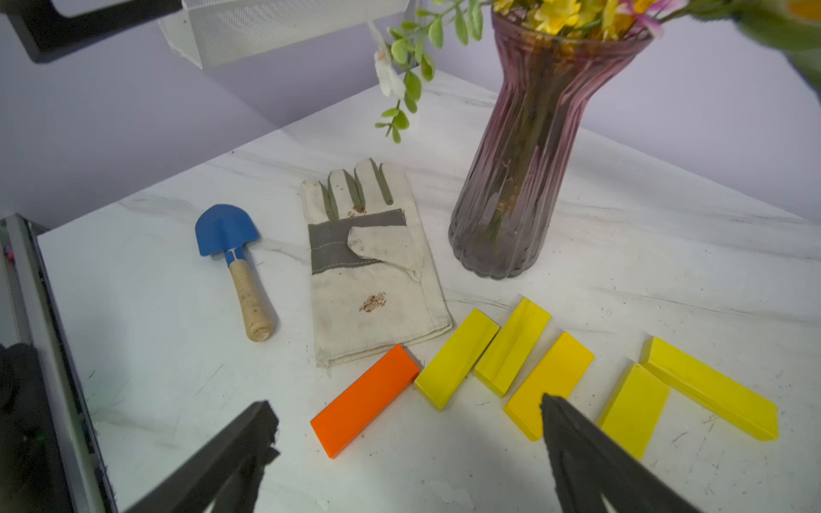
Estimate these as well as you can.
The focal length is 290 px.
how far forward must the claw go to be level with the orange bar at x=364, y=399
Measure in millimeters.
Approximately 96 mm.
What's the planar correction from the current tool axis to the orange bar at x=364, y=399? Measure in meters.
Left by 0.035 m and down by 0.115 m.
